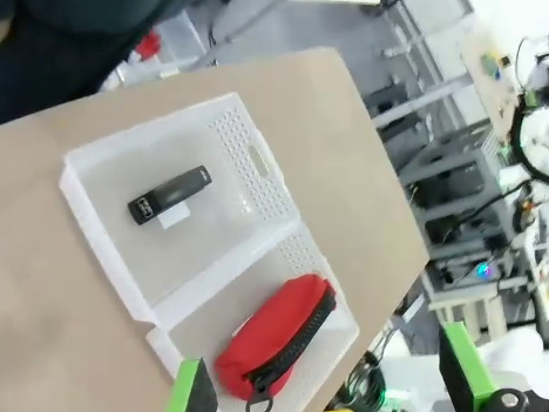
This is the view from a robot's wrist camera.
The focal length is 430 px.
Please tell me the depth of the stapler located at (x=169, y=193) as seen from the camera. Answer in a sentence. Measured from the camera, the stapler located at (x=169, y=193) is 52.9 centimeters away.
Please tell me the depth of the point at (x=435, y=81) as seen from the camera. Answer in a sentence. Measured from the camera, the point at (x=435, y=81) is 399.2 centimeters away.
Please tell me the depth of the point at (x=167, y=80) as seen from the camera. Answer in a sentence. Measured from the camera, the point at (x=167, y=80) is 62.2 centimeters away.
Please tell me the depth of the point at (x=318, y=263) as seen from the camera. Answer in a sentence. Measured from the camera, the point at (x=318, y=263) is 64.9 centimeters away.
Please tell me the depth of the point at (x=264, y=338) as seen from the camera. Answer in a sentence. Measured from the camera, the point at (x=264, y=338) is 54.3 centimeters away.
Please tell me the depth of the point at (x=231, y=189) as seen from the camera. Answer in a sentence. Measured from the camera, the point at (x=231, y=189) is 65.4 centimeters away.
